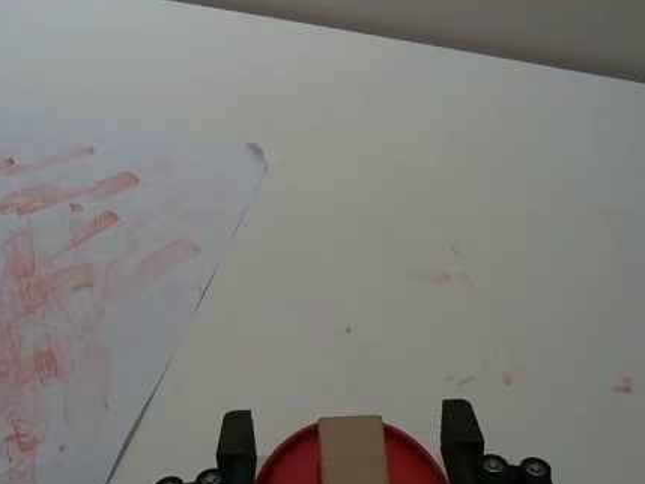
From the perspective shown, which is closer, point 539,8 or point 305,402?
point 305,402

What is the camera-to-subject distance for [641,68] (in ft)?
1.184

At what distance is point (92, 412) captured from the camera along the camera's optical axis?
207 millimetres

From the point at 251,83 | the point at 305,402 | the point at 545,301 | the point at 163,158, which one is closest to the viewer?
the point at 305,402

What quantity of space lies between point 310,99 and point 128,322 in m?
0.165

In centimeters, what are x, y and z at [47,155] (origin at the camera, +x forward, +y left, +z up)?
(29.8, 13.7, 4.3)

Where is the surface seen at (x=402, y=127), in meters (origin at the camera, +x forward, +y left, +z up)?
(0.321, -0.043, 0.062)

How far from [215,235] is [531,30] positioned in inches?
9.36

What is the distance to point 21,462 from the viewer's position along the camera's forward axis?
194 millimetres

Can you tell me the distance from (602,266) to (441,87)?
14.3cm

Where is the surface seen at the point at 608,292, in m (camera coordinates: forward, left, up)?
(0.250, -0.123, -0.022)

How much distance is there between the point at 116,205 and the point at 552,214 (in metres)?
0.205

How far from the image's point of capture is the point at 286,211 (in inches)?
10.87

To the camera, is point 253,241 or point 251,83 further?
point 251,83

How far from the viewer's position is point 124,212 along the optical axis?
27.3cm

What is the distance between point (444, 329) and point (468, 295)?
22 mm

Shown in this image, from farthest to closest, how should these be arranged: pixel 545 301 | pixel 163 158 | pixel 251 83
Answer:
1. pixel 251 83
2. pixel 163 158
3. pixel 545 301

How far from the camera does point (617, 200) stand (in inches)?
11.34

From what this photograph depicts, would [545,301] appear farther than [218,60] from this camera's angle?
No

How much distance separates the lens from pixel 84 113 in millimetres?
321

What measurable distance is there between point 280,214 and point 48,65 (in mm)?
182

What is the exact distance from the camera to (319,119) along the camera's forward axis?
322 millimetres

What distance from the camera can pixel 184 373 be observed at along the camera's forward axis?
0.717 ft
